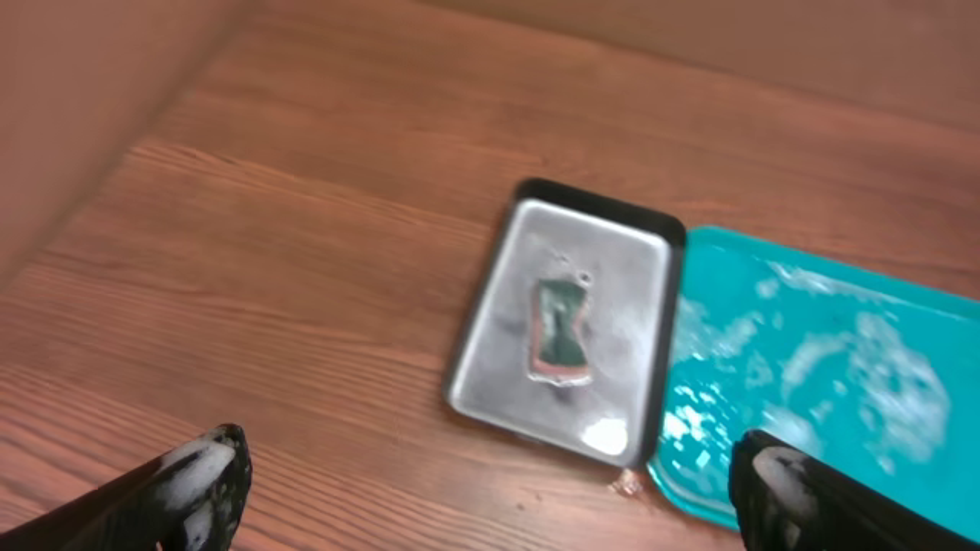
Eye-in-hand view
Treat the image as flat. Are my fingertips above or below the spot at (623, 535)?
Above

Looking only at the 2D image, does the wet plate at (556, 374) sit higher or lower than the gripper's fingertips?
Higher

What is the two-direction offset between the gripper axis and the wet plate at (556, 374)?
Right by 59 mm / down by 209 mm

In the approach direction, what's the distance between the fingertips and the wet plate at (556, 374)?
301 mm

